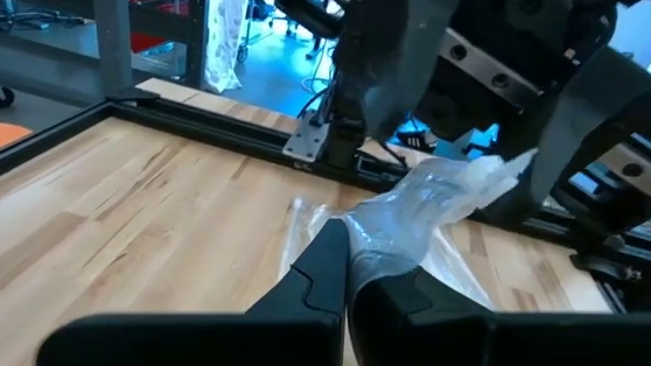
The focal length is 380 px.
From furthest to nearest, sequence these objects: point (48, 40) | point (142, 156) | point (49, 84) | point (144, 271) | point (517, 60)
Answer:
point (48, 40) → point (49, 84) → point (142, 156) → point (144, 271) → point (517, 60)

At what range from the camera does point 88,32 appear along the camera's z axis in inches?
125.46

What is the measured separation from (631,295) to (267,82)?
9.463 feet

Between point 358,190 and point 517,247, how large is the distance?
0.230 meters

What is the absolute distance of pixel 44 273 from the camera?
0.327 metres

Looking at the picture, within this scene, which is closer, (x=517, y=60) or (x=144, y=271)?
(x=517, y=60)

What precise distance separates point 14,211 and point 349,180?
1.324 ft

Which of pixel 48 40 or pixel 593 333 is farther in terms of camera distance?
pixel 48 40

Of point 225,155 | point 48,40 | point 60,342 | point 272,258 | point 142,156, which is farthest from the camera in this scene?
point 48,40

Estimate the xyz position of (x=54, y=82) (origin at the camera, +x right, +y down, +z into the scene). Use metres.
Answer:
(-1.206, -0.448, 1.616)

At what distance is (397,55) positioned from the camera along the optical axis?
0.348 feet

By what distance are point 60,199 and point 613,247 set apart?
70.9 centimetres

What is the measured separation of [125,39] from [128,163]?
2.686ft

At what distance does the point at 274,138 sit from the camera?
23.70 inches

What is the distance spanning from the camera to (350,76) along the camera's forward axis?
0.149 metres

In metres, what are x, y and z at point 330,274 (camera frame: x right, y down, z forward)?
(0.001, 0.018, 0.073)

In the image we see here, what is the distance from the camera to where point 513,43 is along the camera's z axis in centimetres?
14.6

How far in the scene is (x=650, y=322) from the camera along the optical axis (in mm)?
36

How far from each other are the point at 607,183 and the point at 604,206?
0.010 meters

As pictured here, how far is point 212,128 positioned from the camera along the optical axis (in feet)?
1.946

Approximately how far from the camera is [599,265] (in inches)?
20.43

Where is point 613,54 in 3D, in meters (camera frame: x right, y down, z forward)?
(0.093, -0.042, 0.124)

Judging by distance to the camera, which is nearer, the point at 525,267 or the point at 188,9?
the point at 525,267
